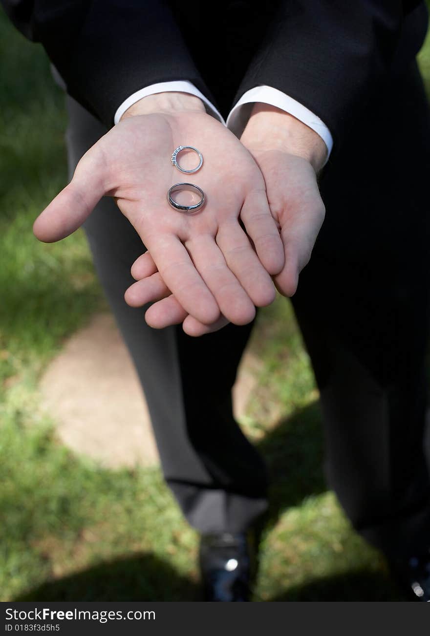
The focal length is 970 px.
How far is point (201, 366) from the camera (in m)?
1.506
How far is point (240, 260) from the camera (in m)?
1.245
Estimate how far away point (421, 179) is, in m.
1.429
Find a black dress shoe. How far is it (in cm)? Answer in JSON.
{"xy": [225, 566], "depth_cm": 170.7}
